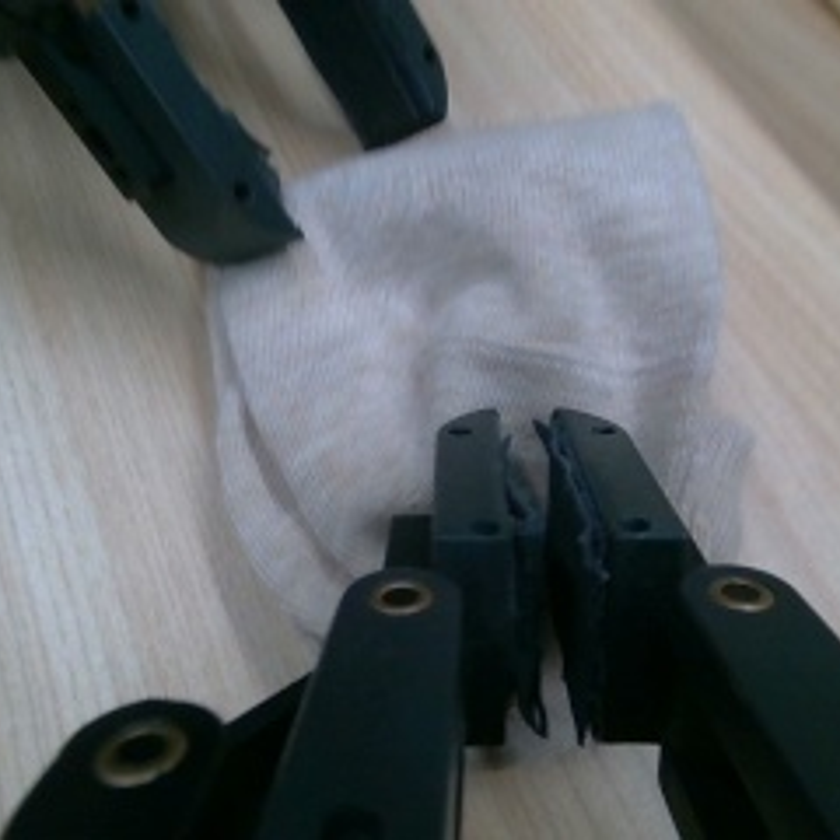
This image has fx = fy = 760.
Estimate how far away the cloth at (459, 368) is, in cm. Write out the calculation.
Physical size ≈ 6.9 cm
Edge pixels: (219, 412), (715, 323)
Size in pixels = √((715 − 219)² + (412 − 323)²) = 504 px
Depth = focal length × physical size ÷ size in pixels = 760 × 6.9 ÷ 504 = 10.4 cm
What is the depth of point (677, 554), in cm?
7.0
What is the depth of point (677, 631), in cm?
6.6
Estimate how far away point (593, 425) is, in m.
0.089
